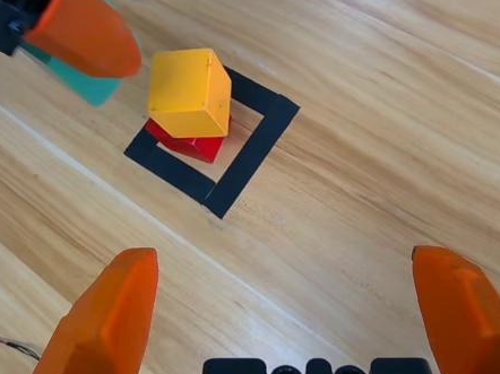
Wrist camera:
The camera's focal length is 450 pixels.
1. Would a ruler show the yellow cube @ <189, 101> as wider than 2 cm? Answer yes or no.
yes
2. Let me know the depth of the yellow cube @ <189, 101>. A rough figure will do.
26 cm
